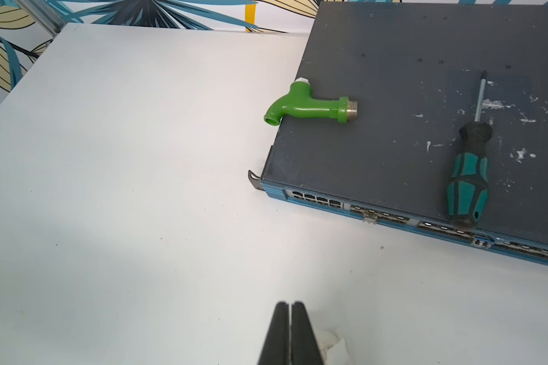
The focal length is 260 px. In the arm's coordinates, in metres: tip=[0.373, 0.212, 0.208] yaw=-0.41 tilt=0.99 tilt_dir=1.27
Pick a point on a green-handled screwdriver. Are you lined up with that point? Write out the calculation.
Green-handled screwdriver: at (468, 184)
Going straight down, the gripper lands at: (320, 321)
Gap right in the picture ≈ 0.134 m
Gap up in the picture ≈ 0.094 m
Picture right, in the arm's axes = (cos(yaw), sin(yaw)) = (cos(-0.41), sin(-0.41)) = (0.917, -0.399)
Picture up, in the arm's axes = (-sin(yaw), cos(yaw)) = (0.399, 0.917)
Move = gap right × picture right + gap up × picture up = 0.134 × (0.917, -0.399) + 0.094 × (0.399, 0.917) = (0.160, 0.033) m
Target = tip + move = (0.373, 0.212) + (0.160, 0.033) = (0.533, 0.245) m
Distance to move = √(0.160² + 0.033²) = 0.163 m
Lined up (within 0.02 m)? 0.163 ≥ 0.02, so no
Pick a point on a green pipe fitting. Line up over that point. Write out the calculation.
Green pipe fitting: at (298, 104)
Going straight down, the gripper lands at: (320, 321)
Gap right in the picture ≈ -0.010 m
Gap up in the picture ≈ 0.202 m
Picture right, in the arm's axes = (cos(yaw), sin(yaw)) = (cos(-0.41), sin(-0.41)) = (0.917, -0.399)
Picture up, in the arm's axes = (-sin(yaw), cos(yaw)) = (0.399, 0.917)
Move = gap right × picture right + gap up × picture up = -0.010 × (0.917, -0.399) + 0.202 × (0.399, 0.917) = (0.071, 0.189) m
Target = tip + move = (0.373, 0.212) + (0.071, 0.189) = (0.444, 0.401) m
Distance to move = √(0.071² + 0.189²) = 0.202 m
Lined up already (within 0.02 m)? 0.202 ≥ 0.02, so no
